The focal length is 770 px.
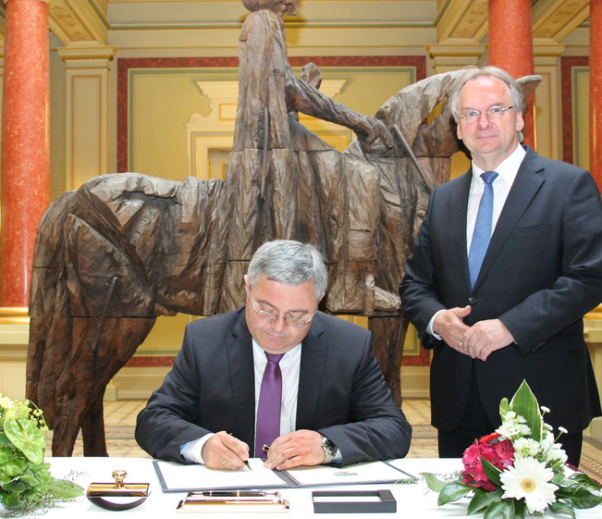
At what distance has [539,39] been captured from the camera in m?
9.45

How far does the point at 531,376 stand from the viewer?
2.37m

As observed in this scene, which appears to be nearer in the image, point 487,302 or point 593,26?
point 487,302

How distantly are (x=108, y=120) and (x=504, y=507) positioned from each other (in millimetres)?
8735

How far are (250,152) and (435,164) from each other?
0.96m

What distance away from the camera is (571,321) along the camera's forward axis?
2288mm

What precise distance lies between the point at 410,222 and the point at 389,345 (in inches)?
24.6

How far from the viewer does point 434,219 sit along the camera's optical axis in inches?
103

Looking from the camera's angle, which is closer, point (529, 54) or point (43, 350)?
point (43, 350)

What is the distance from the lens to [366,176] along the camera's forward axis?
3.80 metres

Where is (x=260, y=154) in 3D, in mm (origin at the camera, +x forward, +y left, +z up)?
(3747, 199, 512)

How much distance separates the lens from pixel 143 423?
2.20 metres

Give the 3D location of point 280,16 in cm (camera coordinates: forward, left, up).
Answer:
(377, 10, 120)

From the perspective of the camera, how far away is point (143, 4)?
951cm

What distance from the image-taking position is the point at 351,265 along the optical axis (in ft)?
12.5

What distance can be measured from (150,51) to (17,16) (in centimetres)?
281

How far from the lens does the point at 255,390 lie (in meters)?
2.30

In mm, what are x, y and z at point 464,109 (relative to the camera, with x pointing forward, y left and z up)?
(2409, -515, 471)

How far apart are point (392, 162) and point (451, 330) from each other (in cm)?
175

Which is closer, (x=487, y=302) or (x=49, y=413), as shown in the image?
(x=487, y=302)

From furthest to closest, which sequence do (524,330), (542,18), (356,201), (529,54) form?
(542,18) → (529,54) → (356,201) → (524,330)

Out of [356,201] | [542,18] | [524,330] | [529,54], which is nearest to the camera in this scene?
[524,330]

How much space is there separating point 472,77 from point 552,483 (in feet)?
4.50
